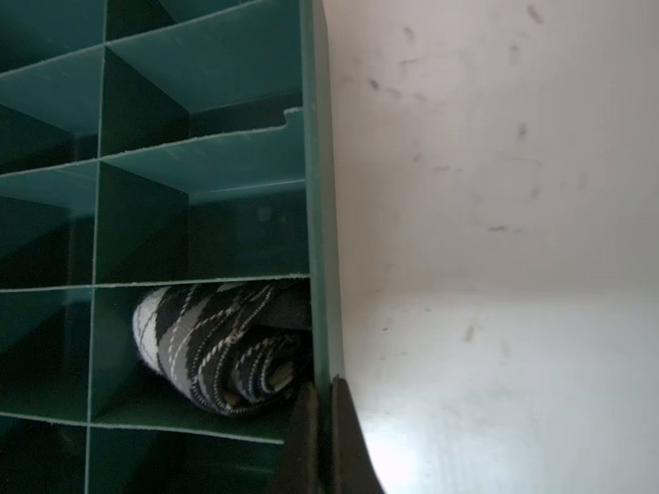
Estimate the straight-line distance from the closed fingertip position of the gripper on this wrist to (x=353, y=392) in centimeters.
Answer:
8.3

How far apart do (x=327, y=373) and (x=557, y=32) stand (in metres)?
0.215

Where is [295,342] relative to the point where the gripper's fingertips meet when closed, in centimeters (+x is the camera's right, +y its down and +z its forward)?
(-1.2, -0.9, 2.7)

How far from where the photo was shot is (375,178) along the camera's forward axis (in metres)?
0.176

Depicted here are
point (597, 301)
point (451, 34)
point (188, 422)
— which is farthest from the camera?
point (451, 34)

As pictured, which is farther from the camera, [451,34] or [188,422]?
[451,34]

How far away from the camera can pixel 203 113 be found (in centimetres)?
19.6

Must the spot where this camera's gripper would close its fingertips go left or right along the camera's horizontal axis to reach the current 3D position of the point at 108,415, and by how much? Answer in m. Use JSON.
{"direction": "left", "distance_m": 0.102}

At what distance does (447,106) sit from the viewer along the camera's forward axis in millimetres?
170

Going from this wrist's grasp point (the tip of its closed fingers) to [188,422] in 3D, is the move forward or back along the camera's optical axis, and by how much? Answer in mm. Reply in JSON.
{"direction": "forward", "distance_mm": 25}

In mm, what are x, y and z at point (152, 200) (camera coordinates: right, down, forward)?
(-107, -27, 164)

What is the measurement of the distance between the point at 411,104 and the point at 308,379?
0.161 meters

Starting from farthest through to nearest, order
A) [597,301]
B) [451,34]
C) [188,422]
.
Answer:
1. [451,34]
2. [597,301]
3. [188,422]

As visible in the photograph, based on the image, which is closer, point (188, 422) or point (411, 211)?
point (188, 422)

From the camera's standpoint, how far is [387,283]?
170 millimetres

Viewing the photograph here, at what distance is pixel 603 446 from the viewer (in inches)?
5.64

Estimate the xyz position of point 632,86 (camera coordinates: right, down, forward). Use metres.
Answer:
(0.163, -0.081, 0.151)

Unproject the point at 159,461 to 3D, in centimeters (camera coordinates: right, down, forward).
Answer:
(-9.8, 11.5, 15.9)

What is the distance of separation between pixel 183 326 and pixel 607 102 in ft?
0.794

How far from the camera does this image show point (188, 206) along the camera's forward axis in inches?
7.57

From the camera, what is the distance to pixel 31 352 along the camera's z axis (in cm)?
18.5

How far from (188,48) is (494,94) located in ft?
0.577

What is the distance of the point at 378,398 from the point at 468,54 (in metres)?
0.203

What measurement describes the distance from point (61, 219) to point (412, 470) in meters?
0.286

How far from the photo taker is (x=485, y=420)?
0.507ft

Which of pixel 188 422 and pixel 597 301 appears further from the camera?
pixel 597 301

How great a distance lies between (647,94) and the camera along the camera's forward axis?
14.9 cm
